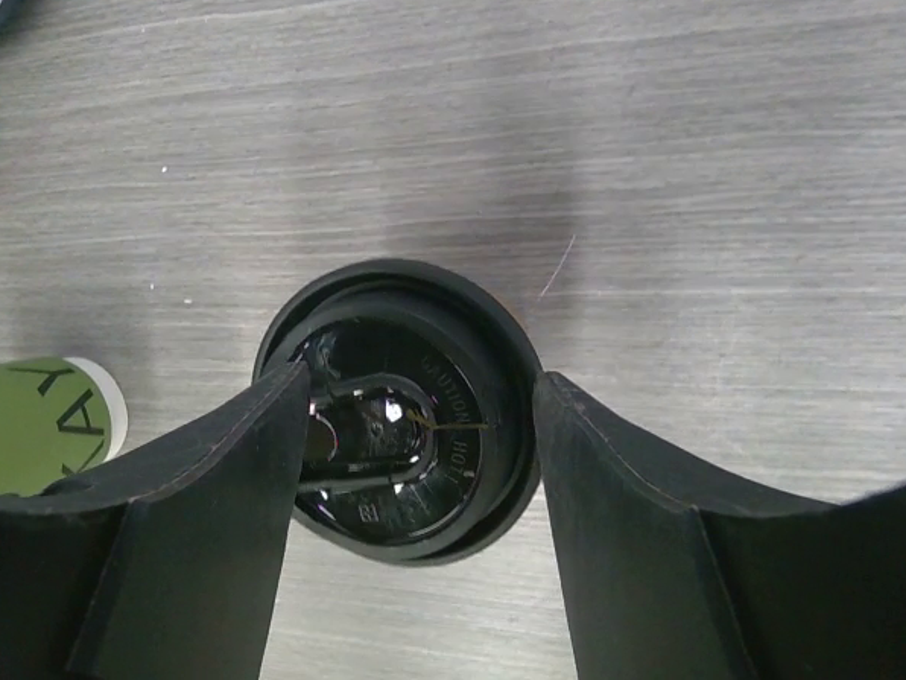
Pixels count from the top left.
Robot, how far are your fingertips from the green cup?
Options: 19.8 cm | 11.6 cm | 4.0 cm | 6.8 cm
19.8 cm
